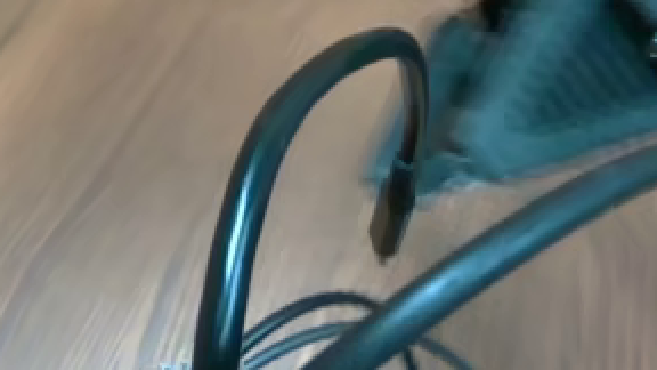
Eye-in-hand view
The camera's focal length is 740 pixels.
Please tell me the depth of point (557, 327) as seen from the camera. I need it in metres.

0.55 metres

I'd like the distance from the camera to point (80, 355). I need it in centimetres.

52 centimetres

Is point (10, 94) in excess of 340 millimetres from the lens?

yes

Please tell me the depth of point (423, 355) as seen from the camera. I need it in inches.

21 inches

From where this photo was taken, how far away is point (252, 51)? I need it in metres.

0.68 metres

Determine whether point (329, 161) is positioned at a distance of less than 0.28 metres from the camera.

no

